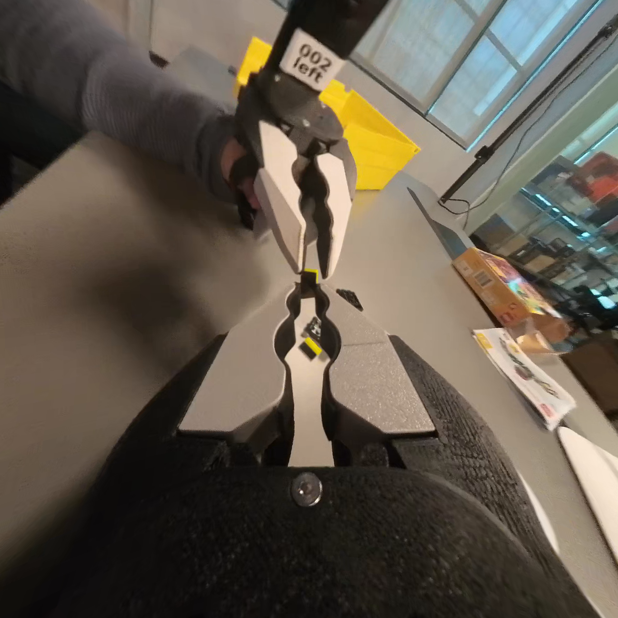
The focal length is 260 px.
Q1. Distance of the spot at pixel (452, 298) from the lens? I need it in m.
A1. around 0.417 m

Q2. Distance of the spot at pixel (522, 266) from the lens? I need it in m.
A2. around 3.545 m

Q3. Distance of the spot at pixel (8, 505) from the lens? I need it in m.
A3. around 0.100 m

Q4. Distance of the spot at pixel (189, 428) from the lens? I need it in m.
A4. around 0.065 m

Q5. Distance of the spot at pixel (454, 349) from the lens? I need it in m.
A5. around 0.327 m

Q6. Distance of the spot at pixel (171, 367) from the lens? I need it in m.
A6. around 0.158 m

